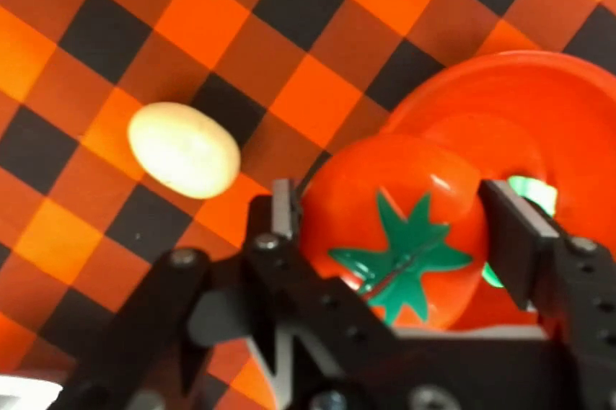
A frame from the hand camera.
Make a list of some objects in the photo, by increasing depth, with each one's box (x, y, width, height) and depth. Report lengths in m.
green object: [328, 192, 144, 132], 0.143 m
beige toy egg: [128, 102, 112, 97], 0.274 m
green object: [483, 176, 75, 112], 0.306 m

